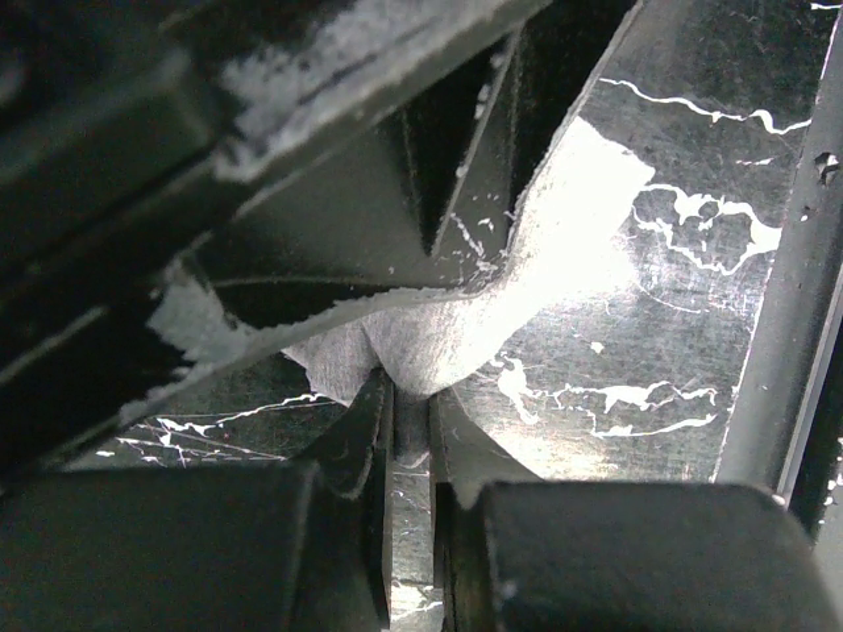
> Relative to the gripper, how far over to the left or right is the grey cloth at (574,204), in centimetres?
Probably 3.8 centimetres to the right.
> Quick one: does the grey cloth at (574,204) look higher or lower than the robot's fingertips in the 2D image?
In the 2D image, the grey cloth at (574,204) appears higher than the robot's fingertips.
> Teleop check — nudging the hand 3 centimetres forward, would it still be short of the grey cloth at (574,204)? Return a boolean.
false
